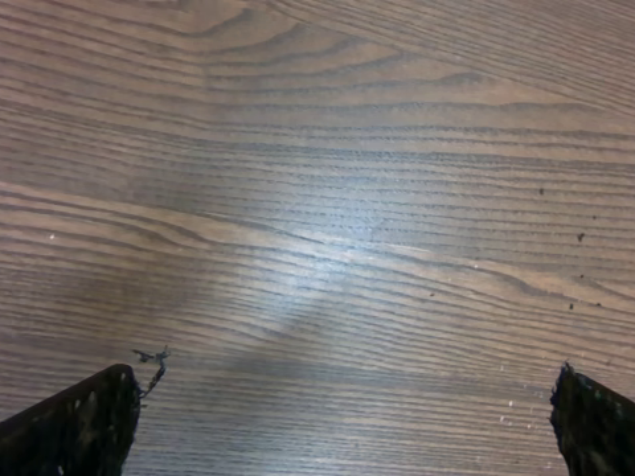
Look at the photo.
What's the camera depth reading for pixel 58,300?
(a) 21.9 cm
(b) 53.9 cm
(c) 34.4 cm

a

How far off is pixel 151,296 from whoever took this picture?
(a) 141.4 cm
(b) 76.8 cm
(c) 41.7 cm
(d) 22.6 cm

d

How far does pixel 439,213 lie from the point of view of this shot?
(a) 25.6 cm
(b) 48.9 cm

a

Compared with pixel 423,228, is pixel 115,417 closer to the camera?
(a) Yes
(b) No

a

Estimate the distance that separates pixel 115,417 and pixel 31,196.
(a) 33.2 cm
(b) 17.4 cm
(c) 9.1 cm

b

